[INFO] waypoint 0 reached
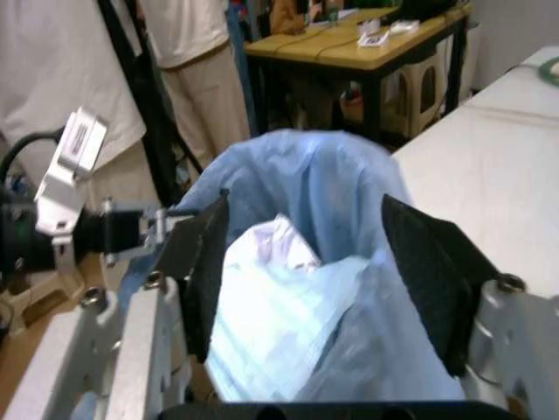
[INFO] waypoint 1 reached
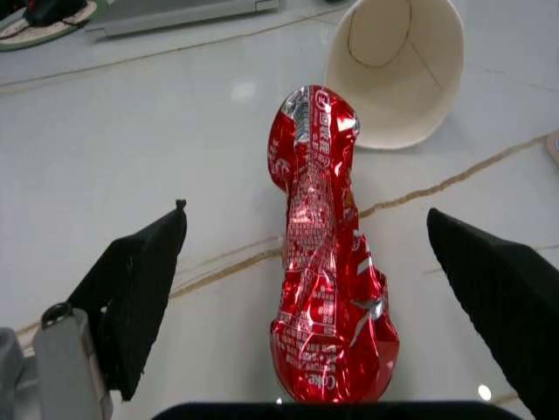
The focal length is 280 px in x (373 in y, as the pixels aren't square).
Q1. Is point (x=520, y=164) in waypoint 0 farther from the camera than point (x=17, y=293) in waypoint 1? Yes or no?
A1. Yes.

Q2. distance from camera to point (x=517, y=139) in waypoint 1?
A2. About 8.0 inches.

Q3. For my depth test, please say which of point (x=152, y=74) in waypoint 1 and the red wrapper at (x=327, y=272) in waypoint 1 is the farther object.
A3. Point (x=152, y=74) in waypoint 1.

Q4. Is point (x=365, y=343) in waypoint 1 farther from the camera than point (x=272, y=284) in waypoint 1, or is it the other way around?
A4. Point (x=272, y=284) in waypoint 1.

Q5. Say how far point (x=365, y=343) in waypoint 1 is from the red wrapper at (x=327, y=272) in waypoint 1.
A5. About 1.0 inches.

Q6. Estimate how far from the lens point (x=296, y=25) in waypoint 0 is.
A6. About 68.3 inches.

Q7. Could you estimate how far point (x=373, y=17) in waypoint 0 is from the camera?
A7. About 62.3 inches.

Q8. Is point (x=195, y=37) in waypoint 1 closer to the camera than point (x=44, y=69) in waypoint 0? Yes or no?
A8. Yes.

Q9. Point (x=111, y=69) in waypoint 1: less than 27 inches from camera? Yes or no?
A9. Yes.

